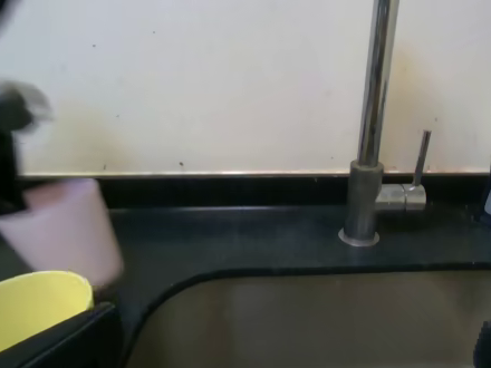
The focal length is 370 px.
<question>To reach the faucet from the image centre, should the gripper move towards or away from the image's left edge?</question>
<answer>away from</answer>
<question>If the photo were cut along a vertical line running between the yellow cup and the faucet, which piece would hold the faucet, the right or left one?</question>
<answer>right</answer>
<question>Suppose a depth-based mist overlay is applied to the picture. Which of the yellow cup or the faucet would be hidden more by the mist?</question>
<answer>the faucet</answer>
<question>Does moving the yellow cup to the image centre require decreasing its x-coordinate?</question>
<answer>no</answer>
